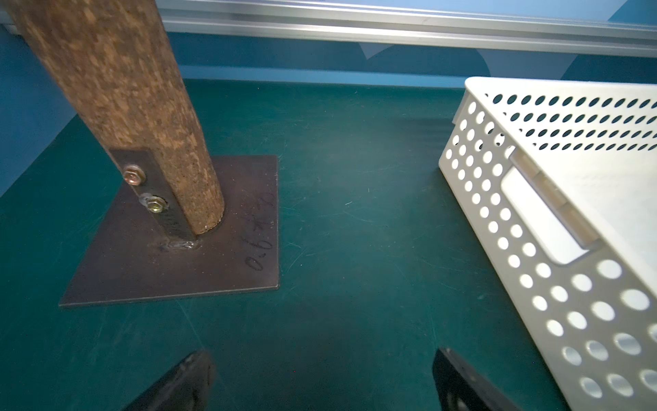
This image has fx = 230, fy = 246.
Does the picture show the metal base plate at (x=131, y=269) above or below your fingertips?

Above

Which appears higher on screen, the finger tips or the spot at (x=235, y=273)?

The spot at (x=235, y=273)

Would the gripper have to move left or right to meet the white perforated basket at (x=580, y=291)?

Right

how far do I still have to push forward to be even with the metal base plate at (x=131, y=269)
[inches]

2.7 in

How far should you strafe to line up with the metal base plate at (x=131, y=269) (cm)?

13.6 cm left

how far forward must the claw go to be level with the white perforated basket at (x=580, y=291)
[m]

0.030 m

